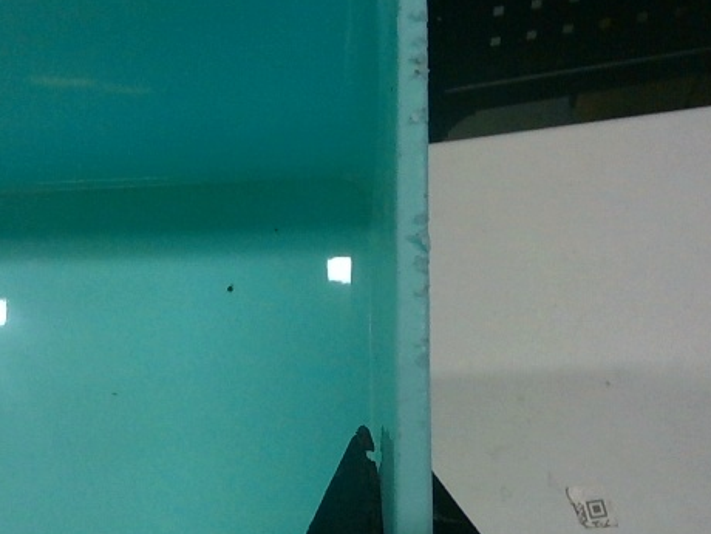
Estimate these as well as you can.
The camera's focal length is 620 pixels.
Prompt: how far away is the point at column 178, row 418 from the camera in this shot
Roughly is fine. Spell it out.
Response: Seven inches.

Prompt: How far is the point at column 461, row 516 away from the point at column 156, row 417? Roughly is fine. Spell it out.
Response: Four inches.

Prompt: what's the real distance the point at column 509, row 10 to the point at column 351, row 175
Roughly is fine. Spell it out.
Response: Seventeen inches.

